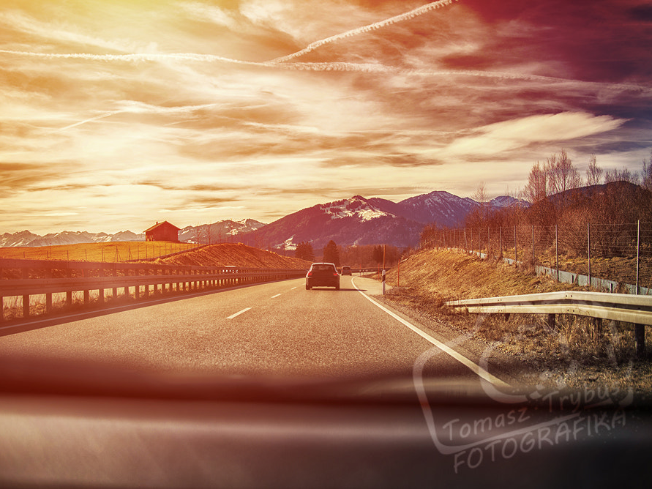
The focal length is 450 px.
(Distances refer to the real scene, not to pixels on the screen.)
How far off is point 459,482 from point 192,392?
230 centimetres

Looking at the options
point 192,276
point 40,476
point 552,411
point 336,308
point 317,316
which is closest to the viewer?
point 40,476

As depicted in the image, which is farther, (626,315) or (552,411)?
(626,315)

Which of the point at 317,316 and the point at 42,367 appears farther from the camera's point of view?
the point at 317,316

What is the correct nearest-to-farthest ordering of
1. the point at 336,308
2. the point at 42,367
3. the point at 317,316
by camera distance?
the point at 42,367, the point at 317,316, the point at 336,308

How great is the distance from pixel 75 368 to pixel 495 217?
48.1 metres

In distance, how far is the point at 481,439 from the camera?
9.73ft

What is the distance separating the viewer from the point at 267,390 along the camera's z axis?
153 inches

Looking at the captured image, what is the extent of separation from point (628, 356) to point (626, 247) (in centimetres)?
1754

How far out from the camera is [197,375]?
448 centimetres

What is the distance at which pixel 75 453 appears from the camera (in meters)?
2.80

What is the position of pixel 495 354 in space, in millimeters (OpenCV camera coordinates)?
(2335, 1525, 6213)

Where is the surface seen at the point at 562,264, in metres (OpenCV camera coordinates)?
(11.13, 0.96, 21.24)

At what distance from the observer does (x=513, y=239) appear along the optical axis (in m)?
29.4

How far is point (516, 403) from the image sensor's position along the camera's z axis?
12.2 ft

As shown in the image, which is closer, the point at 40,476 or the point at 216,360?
the point at 40,476

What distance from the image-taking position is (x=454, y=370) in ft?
16.6

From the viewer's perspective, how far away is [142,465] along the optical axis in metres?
2.64

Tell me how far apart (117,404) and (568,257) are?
24.3m

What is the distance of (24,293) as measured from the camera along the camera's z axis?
394 inches

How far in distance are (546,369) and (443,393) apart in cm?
194

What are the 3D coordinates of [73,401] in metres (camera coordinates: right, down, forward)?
(-2.03, 1.26, 3.55)

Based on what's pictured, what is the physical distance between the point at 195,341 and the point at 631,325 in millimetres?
7590
